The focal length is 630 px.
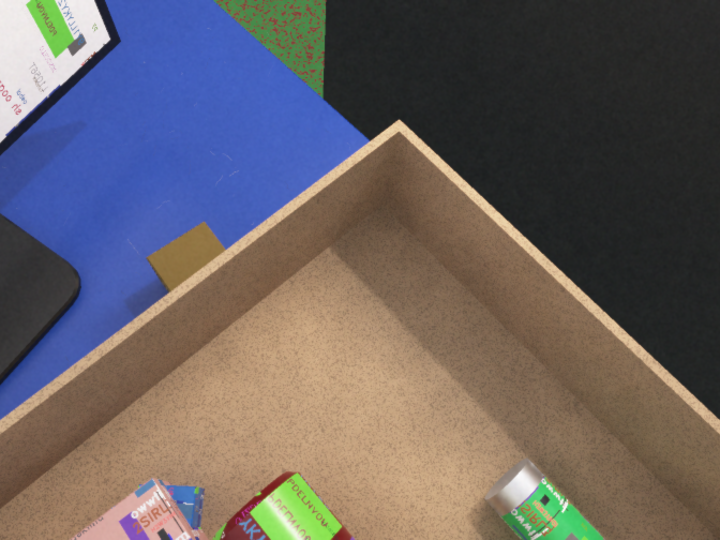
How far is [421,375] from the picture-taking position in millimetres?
517

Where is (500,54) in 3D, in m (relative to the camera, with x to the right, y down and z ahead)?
(0.180, -0.275, 0.811)

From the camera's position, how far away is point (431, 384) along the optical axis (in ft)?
1.691

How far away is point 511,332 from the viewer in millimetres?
535

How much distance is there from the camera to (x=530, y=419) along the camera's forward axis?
0.511 metres

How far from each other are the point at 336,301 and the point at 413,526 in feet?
0.611

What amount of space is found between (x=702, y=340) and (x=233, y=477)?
2.340 feet

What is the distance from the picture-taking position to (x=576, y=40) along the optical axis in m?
0.710

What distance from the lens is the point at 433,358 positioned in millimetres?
523

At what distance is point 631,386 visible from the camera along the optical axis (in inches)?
17.43

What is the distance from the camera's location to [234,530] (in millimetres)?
395

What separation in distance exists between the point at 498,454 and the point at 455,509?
0.054 m

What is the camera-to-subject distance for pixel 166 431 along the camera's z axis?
486 millimetres

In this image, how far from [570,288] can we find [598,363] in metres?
0.069

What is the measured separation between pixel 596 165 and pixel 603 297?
26.7 centimetres

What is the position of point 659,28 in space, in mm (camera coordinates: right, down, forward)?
(294, -237, 628)

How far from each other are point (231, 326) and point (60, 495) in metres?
0.178

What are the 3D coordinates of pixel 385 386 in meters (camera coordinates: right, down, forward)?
(0.020, 0.094, 0.512)
